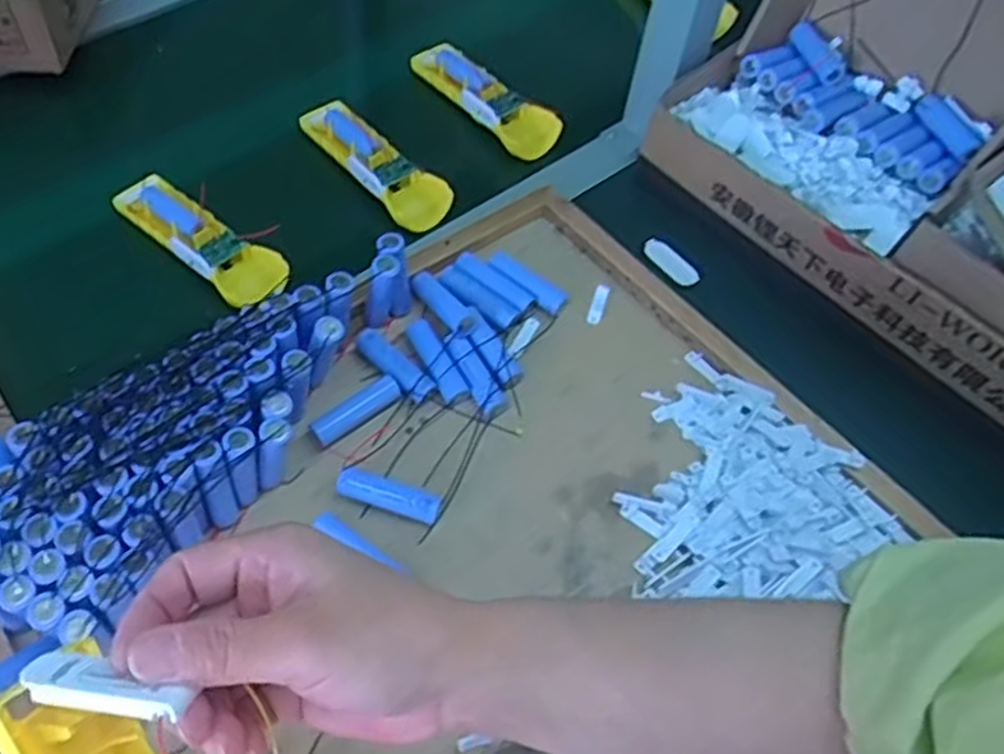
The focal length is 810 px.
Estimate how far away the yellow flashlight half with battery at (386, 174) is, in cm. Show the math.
Edges: (303, 115), (442, 221)
Real span ≈ 14.5 cm
Apparent span = sqrt((442 - 303)^2 + (221 - 115)^2) = 175 px
Distance = focal length * real span / apparent span = 810 * 14.5 / 175 = 67.1 cm
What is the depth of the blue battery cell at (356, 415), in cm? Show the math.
Edges: (315, 438), (397, 383)
Real span ≈ 6.5 cm
Apparent span = sqrt((397 - 315)^2 + (438 - 383)^2) = 99 px
Distance = focal length * real span / apparent span = 810 * 6.5 / 99 = 53.2 cm
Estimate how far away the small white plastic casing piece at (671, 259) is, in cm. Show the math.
Edges: (646, 240), (695, 284)
Real span ≈ 5.2 cm
Apparent span = sqrt((695 - 646)^2 + (284 - 240)^2) = 66 px
Distance = focal length * real span / apparent span = 810 * 5.2 / 66 = 63.8 cm
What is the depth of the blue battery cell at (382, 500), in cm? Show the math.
Edges: (337, 478), (440, 512)
Real span ≈ 6.7 cm
Apparent span = sqrt((440 - 337)^2 + (512 - 478)^2) = 108 px
Distance = focal length * real span / apparent span = 810 * 6.7 / 108 = 50.2 cm
